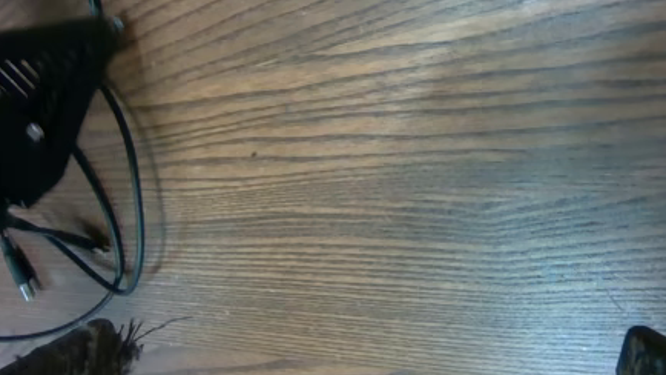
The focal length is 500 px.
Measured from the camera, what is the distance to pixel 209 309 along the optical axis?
0.311 m

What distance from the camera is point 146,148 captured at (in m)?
0.281

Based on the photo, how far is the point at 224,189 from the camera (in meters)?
0.265

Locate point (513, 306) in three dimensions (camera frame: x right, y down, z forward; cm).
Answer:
(7.7, 5.1, 20.9)

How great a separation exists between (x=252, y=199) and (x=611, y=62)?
174 mm

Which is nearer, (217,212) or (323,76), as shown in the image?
(323,76)

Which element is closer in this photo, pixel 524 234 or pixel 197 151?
pixel 524 234

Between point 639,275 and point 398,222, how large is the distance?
97mm

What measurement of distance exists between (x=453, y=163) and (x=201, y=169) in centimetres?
13.6

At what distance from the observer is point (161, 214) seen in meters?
0.297

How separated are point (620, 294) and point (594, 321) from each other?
17 mm

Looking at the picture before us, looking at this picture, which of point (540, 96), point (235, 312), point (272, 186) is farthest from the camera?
point (235, 312)

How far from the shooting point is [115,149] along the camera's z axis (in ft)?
0.964

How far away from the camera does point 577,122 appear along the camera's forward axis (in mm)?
167

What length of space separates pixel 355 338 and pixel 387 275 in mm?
47

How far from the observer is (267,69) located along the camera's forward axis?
0.222 m

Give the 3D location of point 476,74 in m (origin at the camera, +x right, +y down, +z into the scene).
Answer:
(0.053, -0.042, 0.178)

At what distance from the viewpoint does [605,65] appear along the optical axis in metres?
0.156

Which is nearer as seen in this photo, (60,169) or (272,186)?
(60,169)

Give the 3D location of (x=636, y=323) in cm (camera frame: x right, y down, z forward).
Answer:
(11.8, 5.3, 18.5)

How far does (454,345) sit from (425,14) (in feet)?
0.490

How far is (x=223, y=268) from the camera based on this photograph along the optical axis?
11.41 inches

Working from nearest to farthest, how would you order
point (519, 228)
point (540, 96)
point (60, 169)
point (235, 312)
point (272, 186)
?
point (540, 96) < point (519, 228) < point (60, 169) < point (272, 186) < point (235, 312)
